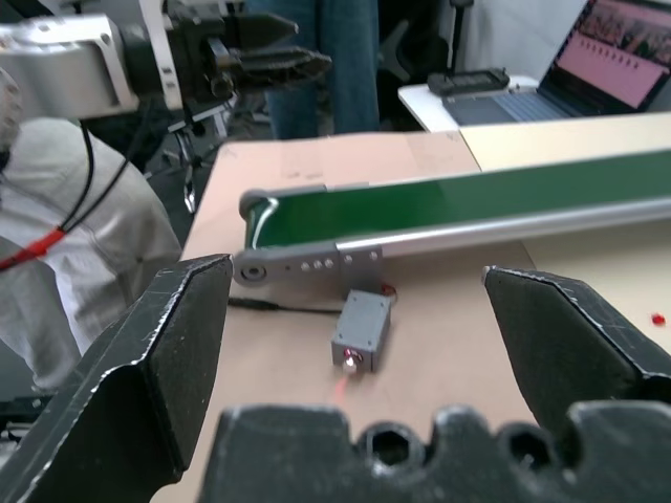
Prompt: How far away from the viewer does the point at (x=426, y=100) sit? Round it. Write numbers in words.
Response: one hundred five centimetres

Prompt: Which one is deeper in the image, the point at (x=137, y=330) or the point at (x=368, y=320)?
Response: the point at (x=368, y=320)

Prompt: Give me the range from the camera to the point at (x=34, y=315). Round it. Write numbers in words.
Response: eighty-seven centimetres

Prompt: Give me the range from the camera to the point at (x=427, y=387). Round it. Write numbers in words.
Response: thirty-three centimetres

